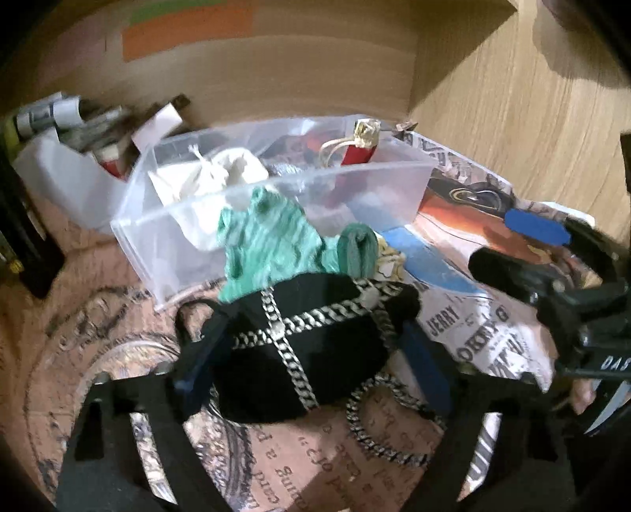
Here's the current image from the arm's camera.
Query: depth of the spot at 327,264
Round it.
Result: 13 cm.
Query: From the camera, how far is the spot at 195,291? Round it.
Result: 17 cm.
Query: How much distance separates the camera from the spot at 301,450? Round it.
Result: 9 cm.
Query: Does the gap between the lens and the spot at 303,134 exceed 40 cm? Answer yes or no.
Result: No.
